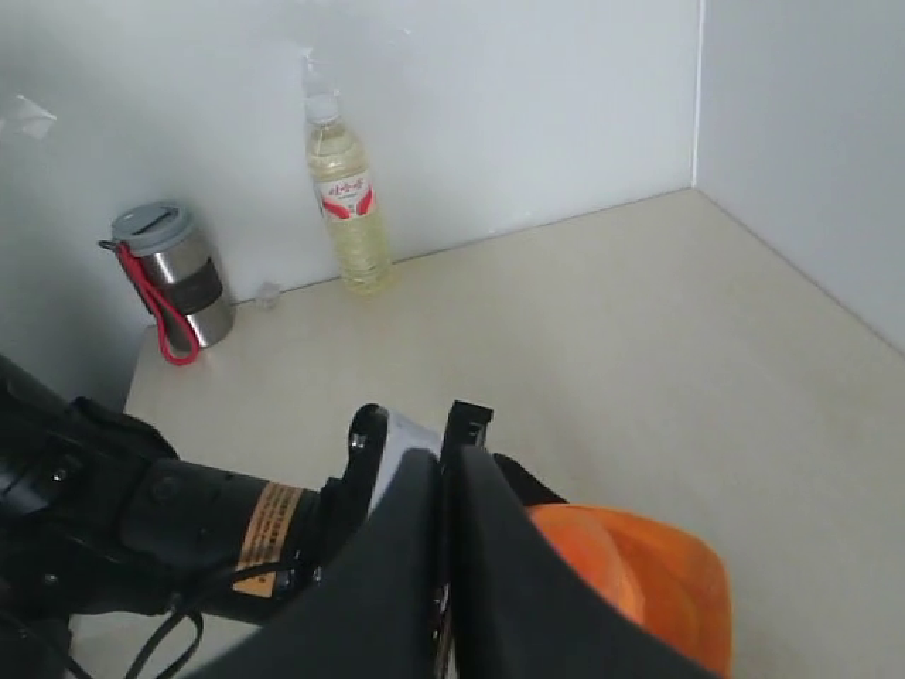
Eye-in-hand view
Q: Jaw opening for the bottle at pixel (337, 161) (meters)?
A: Around 0.060 meters
